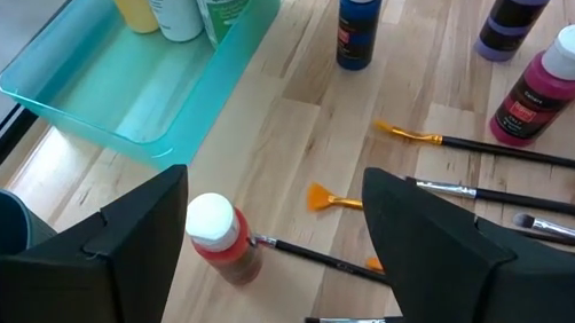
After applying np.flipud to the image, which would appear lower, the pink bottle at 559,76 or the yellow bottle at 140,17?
The yellow bottle.
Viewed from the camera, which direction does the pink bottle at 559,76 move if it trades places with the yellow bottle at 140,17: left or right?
Left.
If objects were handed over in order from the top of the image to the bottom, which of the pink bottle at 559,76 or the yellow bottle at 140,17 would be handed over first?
The yellow bottle.
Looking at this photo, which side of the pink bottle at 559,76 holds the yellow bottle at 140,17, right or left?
Left.
